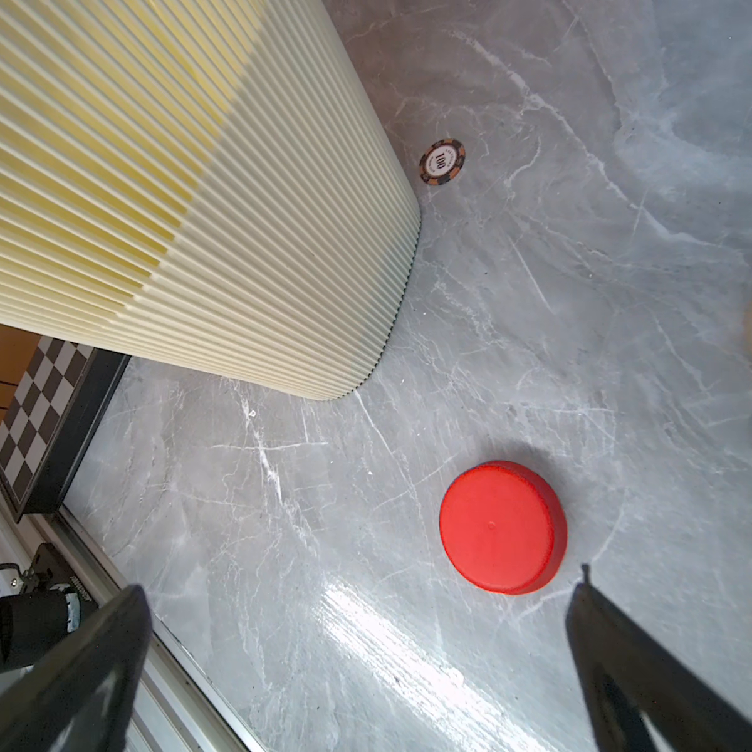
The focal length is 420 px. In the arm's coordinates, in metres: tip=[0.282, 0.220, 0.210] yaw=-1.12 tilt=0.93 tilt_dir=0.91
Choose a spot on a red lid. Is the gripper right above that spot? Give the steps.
Red lid: at (502, 523)
Going straight down, the gripper lands at: (514, 560)
Error right in the image ~ -0.004 m
Error up in the image ~ 0.019 m
Image right, in the arm's axes = (cos(yaw), sin(yaw)) = (cos(-1.12), sin(-1.12)) = (0.436, -0.900)
Image up, in the arm's axes = (-sin(yaw), cos(yaw)) = (0.900, 0.436)
Move = error right * image right + error up * image up = -0.004 * (0.436, -0.900) + 0.019 * (0.900, 0.436) = (0.015, 0.012) m
Target = tip + move = (0.282, 0.220) + (0.015, 0.012) = (0.297, 0.232) m
Length of the move = sqrt(0.015**2 + 0.012**2) = 0.019 m
Lined up (within 0.02 m)? 0.019 < 0.02, so yes
